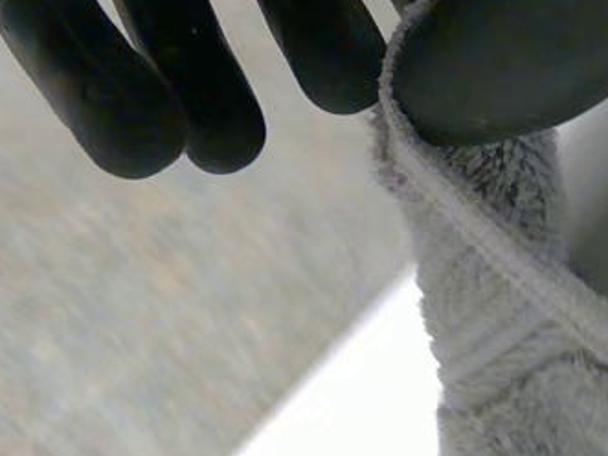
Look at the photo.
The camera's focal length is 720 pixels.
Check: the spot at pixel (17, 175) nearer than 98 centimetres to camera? yes
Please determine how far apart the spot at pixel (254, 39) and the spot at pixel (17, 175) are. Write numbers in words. twenty-one centimetres
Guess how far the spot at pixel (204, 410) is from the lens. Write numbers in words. sixty centimetres
